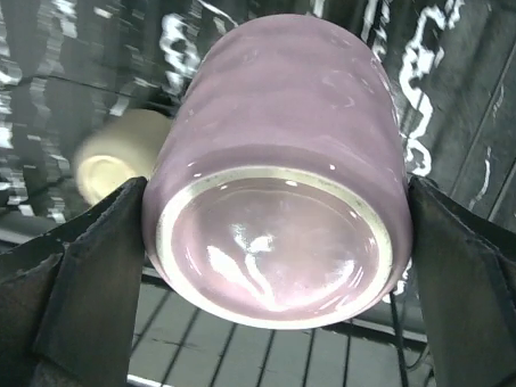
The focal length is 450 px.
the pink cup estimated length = 11.4cm
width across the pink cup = 7.5cm
